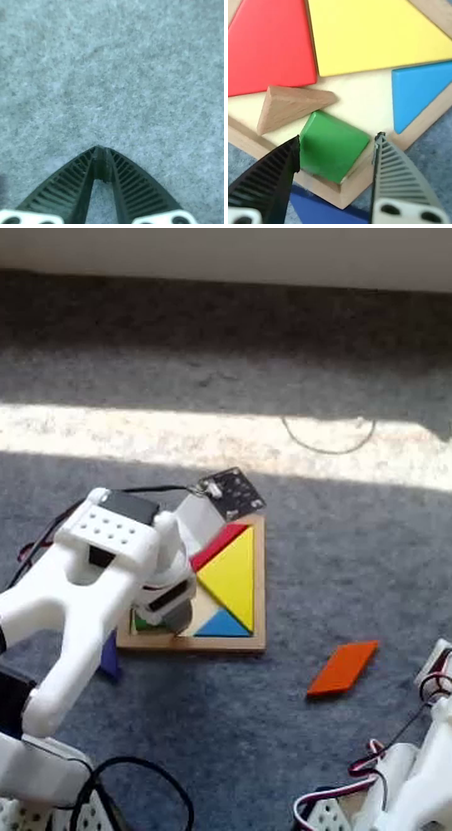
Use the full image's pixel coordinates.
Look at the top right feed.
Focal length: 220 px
1. Tell me how wide the green square seen at 329,149 is.
0.036 m or so.
2. At what distance from the camera does the green square seen at 329,149 appear?
I'd say 0.128 m.
